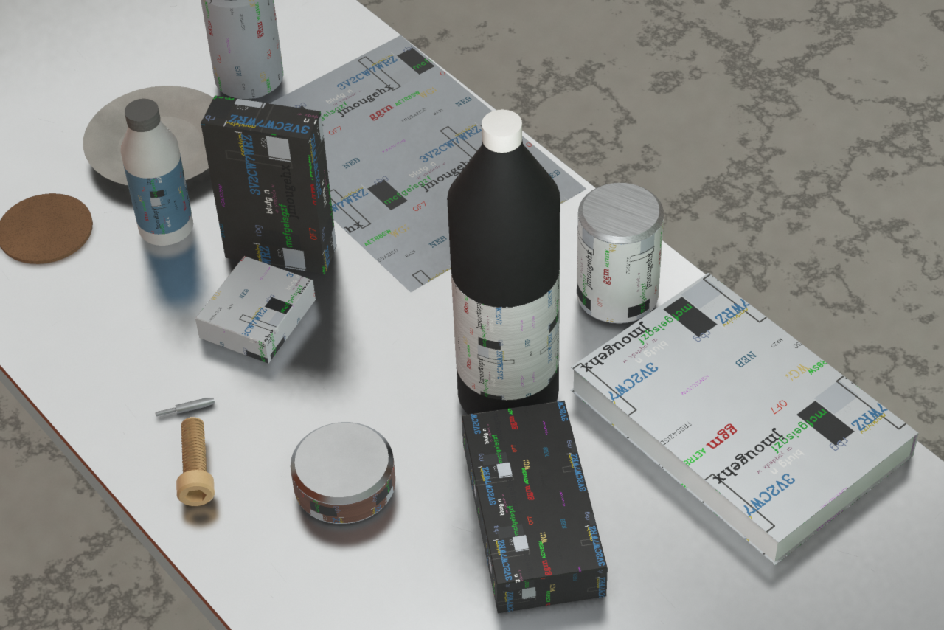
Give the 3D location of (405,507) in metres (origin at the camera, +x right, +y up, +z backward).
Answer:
(-0.055, -0.159, -1.562)

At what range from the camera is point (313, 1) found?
2.007 metres

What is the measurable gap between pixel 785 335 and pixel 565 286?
0.688ft

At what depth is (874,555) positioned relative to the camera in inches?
59.70

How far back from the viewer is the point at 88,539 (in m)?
2.695

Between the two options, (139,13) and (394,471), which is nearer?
(394,471)

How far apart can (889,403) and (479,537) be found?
142.0 centimetres

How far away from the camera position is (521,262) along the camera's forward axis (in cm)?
146.3

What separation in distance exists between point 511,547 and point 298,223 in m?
0.387

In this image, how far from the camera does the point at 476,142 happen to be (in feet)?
6.083

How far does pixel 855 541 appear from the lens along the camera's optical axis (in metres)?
1.526

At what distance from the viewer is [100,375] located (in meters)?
1.667

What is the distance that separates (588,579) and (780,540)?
155mm

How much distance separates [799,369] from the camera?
160.7cm

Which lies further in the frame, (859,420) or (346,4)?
(346,4)

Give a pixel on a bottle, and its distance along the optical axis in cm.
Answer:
(155, 175), 170.6 cm

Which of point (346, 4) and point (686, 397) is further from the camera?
point (346, 4)

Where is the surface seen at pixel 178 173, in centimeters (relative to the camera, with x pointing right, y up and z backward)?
(-26.7, 12.9, -172.4)
